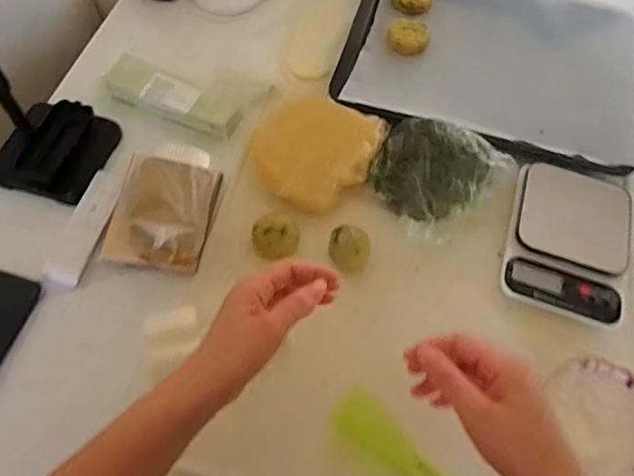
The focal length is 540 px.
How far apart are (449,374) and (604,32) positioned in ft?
2.019

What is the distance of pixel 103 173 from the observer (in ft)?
2.105

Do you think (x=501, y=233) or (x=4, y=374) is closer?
(x=4, y=374)

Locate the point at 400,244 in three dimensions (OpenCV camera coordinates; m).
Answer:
(0.095, 0.005, 0.623)

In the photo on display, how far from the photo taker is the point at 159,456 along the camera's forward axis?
0.408m

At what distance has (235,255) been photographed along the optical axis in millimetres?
627

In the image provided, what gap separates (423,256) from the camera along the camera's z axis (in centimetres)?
62.0

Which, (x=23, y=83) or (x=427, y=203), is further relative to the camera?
(x=23, y=83)

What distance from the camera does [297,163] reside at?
63.5cm

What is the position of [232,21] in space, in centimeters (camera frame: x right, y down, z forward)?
(-13.1, -33.7, 80.6)

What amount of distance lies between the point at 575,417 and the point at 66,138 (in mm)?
619

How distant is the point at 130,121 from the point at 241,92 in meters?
0.148

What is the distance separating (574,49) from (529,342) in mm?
447

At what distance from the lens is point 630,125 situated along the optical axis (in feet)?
2.263

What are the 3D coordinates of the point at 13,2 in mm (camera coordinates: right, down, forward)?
(-419, -327, 712)

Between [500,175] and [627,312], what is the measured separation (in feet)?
0.667

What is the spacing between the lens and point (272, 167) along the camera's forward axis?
2.092 ft

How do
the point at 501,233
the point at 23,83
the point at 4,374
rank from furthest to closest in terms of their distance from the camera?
the point at 23,83 → the point at 501,233 → the point at 4,374

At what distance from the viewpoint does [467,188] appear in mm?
605

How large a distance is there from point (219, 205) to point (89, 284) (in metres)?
0.167

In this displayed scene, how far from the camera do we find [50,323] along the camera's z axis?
575mm

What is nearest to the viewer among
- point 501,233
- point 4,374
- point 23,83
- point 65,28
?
point 4,374
